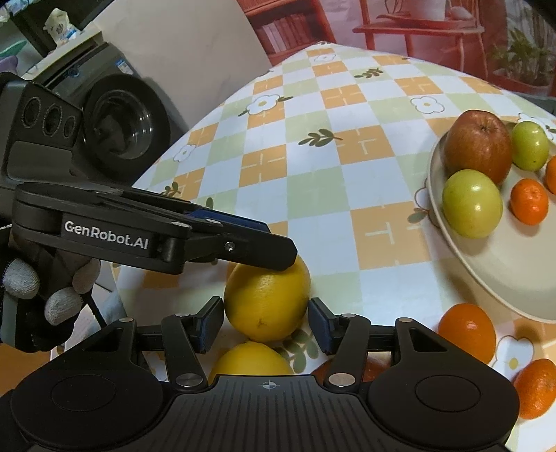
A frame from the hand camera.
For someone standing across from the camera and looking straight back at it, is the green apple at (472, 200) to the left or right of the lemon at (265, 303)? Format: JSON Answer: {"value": "left"}
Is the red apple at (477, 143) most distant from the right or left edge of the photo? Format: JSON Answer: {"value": "left"}
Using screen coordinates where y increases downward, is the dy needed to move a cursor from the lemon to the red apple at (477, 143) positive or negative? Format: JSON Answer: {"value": "negative"}
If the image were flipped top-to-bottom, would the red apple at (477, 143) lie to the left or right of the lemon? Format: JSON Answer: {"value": "right"}
